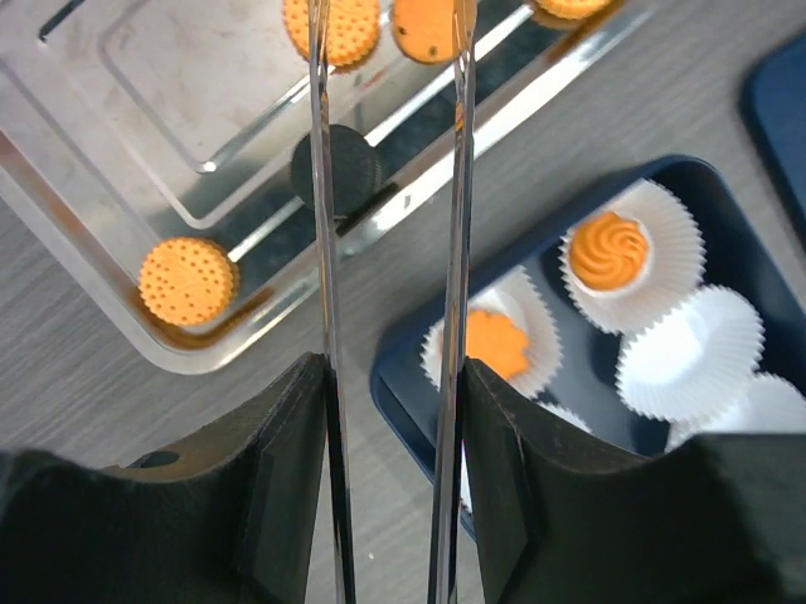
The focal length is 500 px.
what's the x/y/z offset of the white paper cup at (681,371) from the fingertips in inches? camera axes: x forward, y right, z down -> (4.4, 5.9, 0.7)
